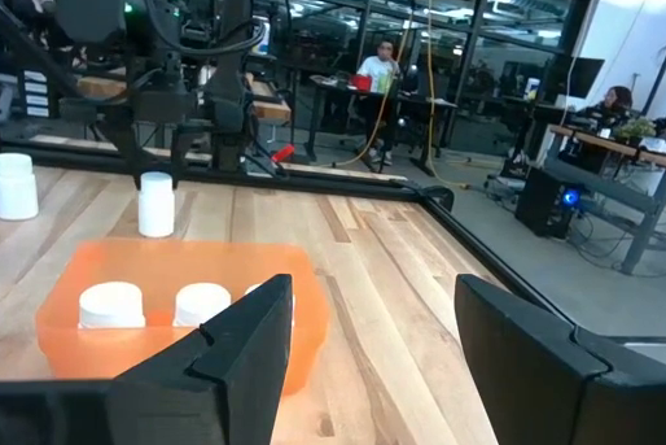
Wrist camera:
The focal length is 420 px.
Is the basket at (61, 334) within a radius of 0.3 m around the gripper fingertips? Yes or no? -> Yes
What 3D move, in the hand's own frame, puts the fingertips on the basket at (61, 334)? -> 0.174 m to the left, 0.088 m down, 0.109 m forward
